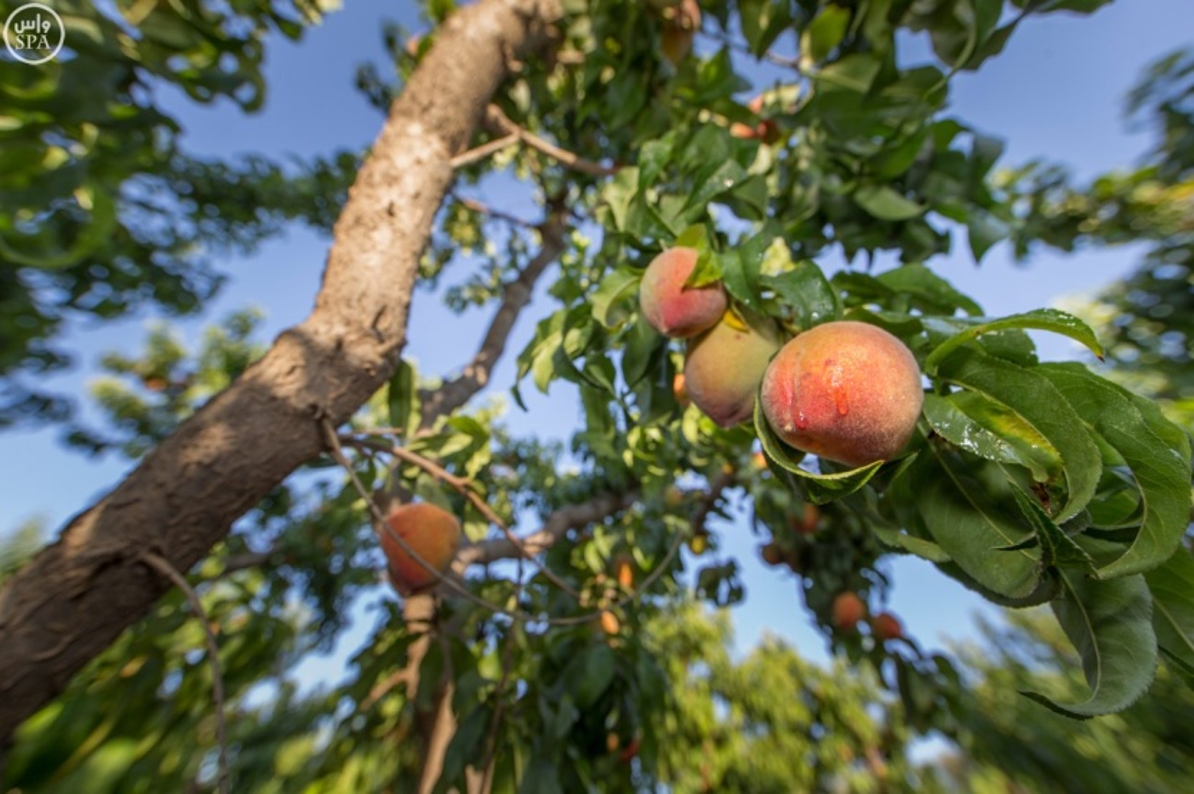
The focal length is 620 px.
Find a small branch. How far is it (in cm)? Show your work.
Pixel: (495, 330)
Opposite edges: (432, 425), (564, 220)
Apparent size = √((564 − 432)² + (425 − 220)²) = 244 px
True size ≈ 32.4 cm
Depth = focal length × true size / apparent size = 620 × 32.4 / 244 = 82.3 cm
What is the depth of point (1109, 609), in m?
0.251
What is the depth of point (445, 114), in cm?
51.7
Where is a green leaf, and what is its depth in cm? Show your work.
Pixel: (1022, 321)
Opposite edges: (928, 356), (1088, 325)
Apparent size = √((1088 − 928)² + (356 − 325)²) = 163 px
True size ≈ 6.5 cm
Depth = focal length × true size / apparent size = 620 × 6.5 / 163 = 24.7 cm
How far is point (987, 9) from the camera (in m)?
0.398
